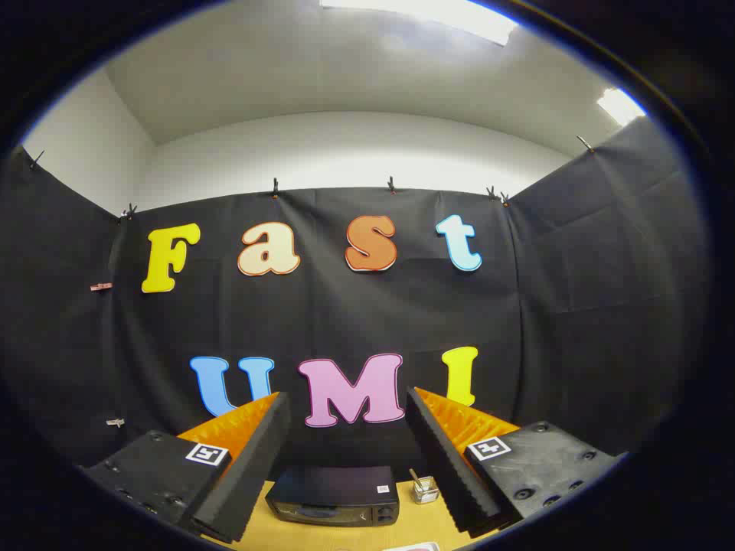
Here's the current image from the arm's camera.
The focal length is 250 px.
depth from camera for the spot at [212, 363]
Maybe 67.5 cm.
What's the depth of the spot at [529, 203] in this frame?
About 90.8 cm from the camera.
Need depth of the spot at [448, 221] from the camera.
Roughly 94.7 cm from the viewpoint.
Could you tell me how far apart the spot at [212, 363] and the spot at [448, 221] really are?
The distance is about 108.6 cm.
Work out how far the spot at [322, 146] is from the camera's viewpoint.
The camera is 110.0 cm from the spot at [322, 146].
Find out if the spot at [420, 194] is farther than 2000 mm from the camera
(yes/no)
No.
